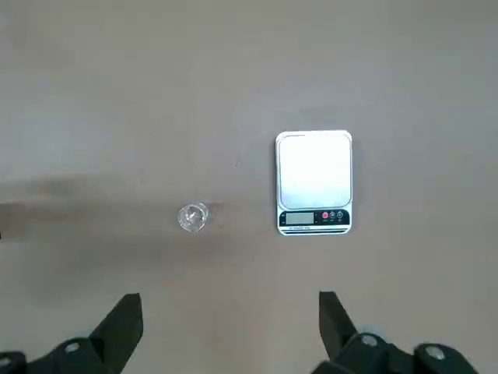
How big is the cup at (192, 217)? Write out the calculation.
Real size ≈ 6.2 cm
Edges: (177, 217), (208, 217)
Size in the image = 208 − 177 = 31 px
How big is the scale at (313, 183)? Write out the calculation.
Real size ≈ 20.2 cm
Edges: (314, 131), (314, 234)
Size in the image = 234 − 131 = 103 px
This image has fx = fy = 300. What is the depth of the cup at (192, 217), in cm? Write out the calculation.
Distance from the camera = focal length × real size / size in the image = 300 × 6.2 / 31 = 60.0 cm
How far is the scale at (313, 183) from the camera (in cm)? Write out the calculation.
Distance from the camera = focal length × real size / size in the image = 300 × 20.2 / 103 = 58.8 cm
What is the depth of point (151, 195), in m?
0.614
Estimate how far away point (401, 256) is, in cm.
61.8
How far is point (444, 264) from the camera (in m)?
0.618
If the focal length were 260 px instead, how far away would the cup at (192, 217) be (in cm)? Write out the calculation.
Distance from the camera = focal length × real size / size in the image = 260 × 6.2 / 31 = 52.0 cm
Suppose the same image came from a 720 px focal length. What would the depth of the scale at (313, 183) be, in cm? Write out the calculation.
Distance from the camera = focal length × real size / size in the image = 720 × 20.2 / 103 = 141.2 cm
